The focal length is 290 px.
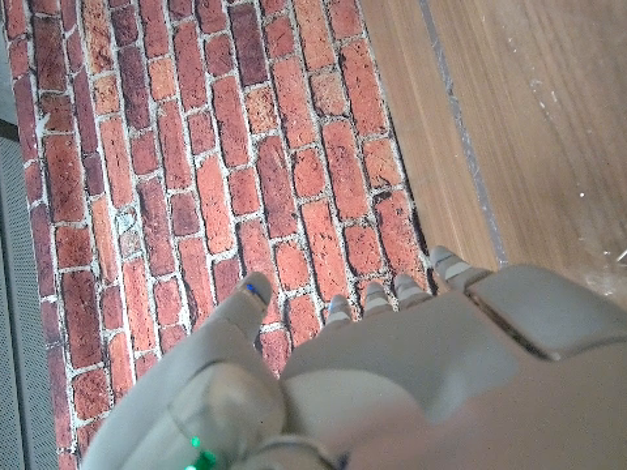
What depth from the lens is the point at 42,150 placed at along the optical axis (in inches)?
27.35

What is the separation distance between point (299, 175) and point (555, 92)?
0.46 metres

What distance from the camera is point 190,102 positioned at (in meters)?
0.65

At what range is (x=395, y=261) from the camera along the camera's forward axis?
0.52 m

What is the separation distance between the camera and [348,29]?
591 millimetres

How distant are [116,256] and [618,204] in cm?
77.3

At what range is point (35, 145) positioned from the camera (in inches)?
27.51

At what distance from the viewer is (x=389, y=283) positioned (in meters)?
0.52

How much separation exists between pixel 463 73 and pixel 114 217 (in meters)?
0.70

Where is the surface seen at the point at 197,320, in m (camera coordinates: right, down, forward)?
(-0.228, 0.158, 0.596)

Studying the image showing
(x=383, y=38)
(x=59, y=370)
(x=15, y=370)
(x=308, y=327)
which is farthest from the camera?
(x=15, y=370)

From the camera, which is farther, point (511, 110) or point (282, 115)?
point (282, 115)

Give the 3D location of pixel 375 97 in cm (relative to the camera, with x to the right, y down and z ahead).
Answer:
(12.2, -24.4, 56.0)

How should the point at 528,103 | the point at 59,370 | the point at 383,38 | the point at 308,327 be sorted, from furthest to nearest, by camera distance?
the point at 59,370, the point at 308,327, the point at 383,38, the point at 528,103

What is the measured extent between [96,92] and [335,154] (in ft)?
1.88

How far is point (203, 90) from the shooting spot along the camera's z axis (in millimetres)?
642

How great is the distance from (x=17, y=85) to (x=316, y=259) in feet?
2.58

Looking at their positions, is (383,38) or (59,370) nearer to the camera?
(383,38)

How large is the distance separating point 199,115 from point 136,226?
254 mm

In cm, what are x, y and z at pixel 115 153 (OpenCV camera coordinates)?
(-43.0, -16.4, 67.7)

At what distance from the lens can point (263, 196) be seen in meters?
0.58

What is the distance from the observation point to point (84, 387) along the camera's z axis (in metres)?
0.62
